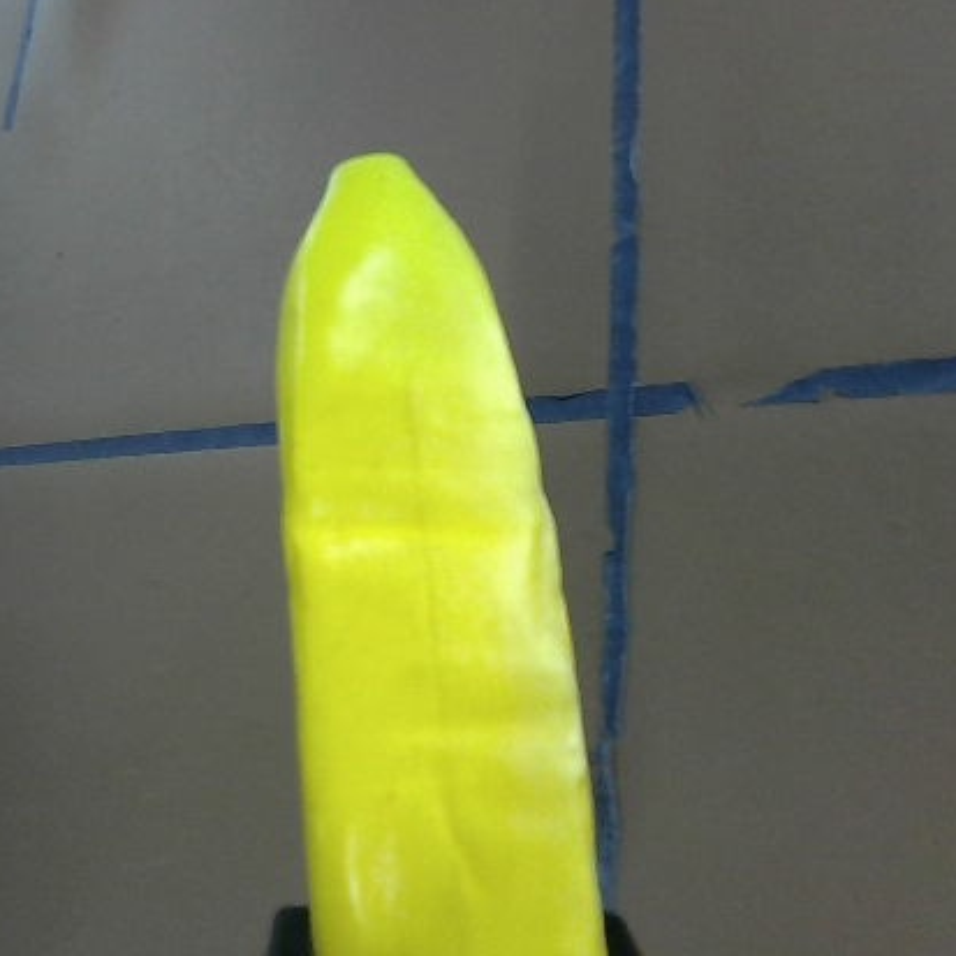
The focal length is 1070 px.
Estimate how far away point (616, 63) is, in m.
0.383
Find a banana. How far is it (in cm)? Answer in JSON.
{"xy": [422, 609], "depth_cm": 11.8}
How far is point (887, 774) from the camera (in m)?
0.279
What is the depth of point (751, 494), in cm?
31.7
